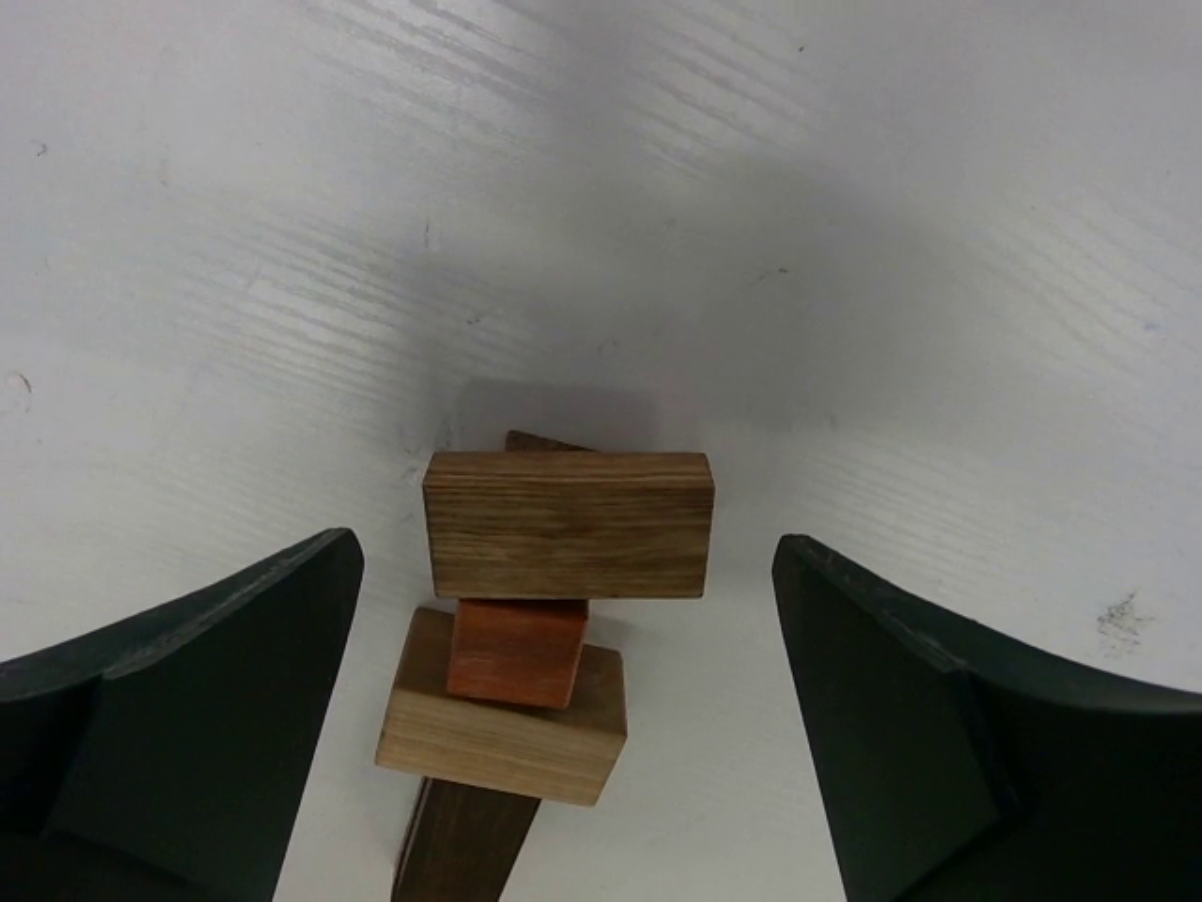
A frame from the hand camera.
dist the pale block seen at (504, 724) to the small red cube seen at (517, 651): 1 inch
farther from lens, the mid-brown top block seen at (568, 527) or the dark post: the dark post
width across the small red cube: 1 inch
